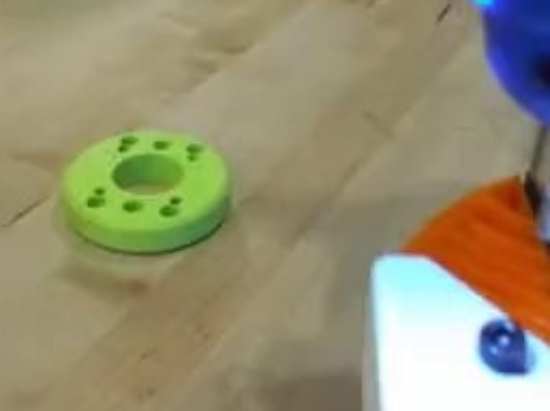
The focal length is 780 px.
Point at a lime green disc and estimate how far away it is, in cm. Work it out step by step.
Location: (146, 180)
Endpoints: (63, 191), (230, 191)
Span in the image = 230 - 63 = 167 px
Real span ≈ 8.7 cm
Distance from the camera = focal length * real span / span in the image = 780 * 8.7 / 167 = 40.6 cm
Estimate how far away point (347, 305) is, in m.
0.39
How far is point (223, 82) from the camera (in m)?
0.55
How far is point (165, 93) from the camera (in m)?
0.54
